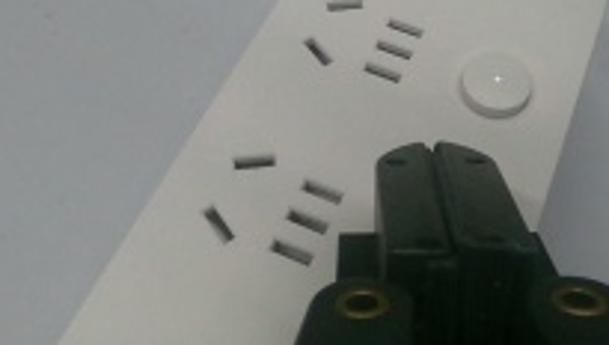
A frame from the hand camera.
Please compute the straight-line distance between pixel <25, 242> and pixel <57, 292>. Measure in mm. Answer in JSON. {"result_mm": 15}
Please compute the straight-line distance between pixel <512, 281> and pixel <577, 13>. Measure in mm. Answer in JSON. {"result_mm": 89}
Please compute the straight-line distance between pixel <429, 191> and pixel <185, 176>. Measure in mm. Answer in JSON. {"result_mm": 52}
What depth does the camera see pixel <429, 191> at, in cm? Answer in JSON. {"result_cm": 8.6}
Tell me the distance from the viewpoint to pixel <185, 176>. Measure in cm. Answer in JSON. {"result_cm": 12.1}
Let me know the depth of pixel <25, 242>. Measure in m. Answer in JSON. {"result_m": 0.151}
